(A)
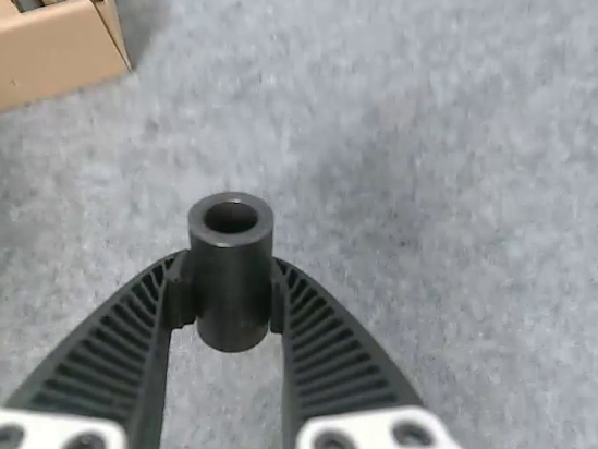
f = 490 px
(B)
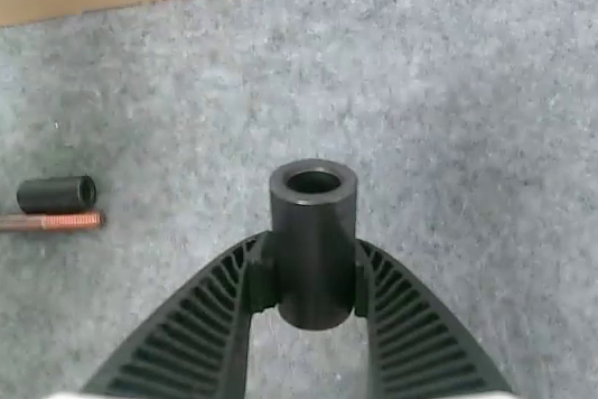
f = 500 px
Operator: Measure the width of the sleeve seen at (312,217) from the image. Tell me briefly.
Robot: It's about 18 mm across.
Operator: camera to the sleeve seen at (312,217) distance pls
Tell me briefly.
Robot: It's about 112 mm away.
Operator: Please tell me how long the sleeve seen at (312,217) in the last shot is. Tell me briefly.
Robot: 43 mm, roughly.
